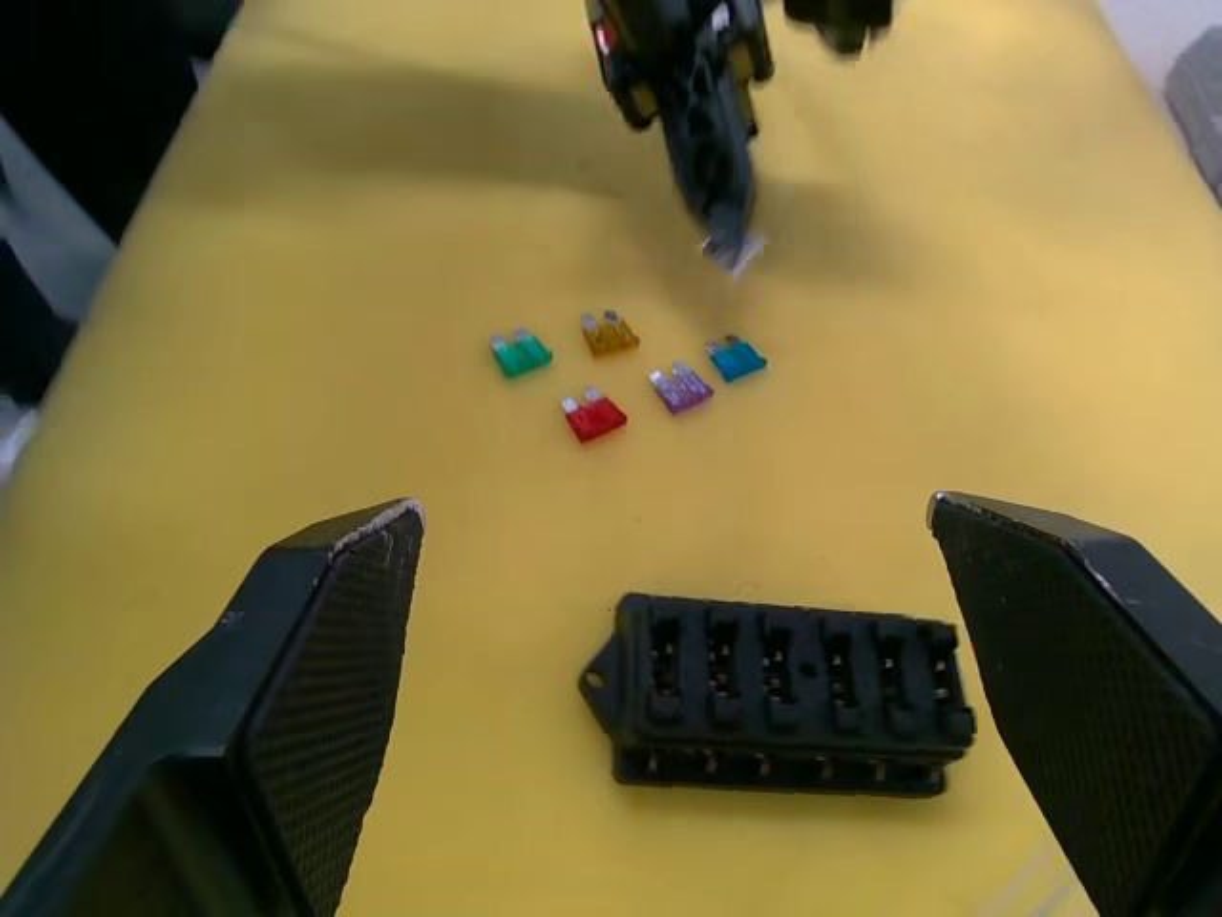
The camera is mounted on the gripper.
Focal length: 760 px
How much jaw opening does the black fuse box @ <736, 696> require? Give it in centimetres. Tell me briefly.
Measured across, the black fuse box @ <736, 696> comes to 4.6 cm.

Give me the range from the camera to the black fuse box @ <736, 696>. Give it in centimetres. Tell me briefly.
The distance from the camera to the black fuse box @ <736, 696> is 18.8 cm.

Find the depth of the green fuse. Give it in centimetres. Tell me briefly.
The estimated depth of the green fuse from the camera is 26.3 cm.

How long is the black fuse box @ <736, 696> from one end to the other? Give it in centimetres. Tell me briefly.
The object referred to as the black fuse box @ <736, 696> is roughly 10.2 cm long.

